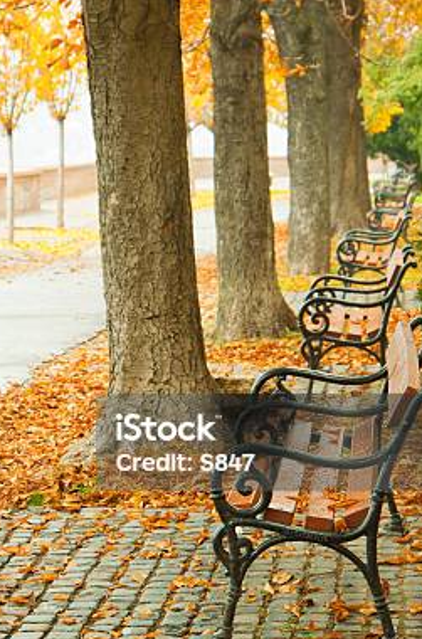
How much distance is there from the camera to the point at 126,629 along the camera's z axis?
621 cm

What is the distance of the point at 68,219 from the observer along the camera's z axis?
39.0 m

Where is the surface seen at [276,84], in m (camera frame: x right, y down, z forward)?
(1.58, -5.66, 36.66)

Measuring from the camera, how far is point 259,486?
6195 mm

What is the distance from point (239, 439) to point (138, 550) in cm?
134

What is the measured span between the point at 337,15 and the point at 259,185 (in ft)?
34.7

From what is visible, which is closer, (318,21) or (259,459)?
(259,459)

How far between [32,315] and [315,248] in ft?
13.0

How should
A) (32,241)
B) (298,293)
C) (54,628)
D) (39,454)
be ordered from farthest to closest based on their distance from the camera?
(32,241)
(298,293)
(39,454)
(54,628)

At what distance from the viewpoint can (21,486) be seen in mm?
8881

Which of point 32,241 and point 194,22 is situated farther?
point 32,241

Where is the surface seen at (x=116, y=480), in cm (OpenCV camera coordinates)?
(-54, 92, 873)

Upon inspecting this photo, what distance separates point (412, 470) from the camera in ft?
28.3

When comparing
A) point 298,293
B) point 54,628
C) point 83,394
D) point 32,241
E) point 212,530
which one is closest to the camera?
point 54,628

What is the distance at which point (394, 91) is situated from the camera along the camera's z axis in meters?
32.8

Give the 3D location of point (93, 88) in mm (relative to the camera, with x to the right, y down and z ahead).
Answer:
(-689, -1354, 8878)

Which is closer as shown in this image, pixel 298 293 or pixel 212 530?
pixel 212 530

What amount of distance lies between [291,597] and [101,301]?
44.9 feet

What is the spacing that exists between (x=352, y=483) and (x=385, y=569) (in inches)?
31.2

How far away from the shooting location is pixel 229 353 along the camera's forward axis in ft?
43.1

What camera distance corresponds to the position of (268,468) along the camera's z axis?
680 cm

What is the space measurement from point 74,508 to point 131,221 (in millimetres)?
1752

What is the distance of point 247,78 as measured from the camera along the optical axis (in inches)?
533
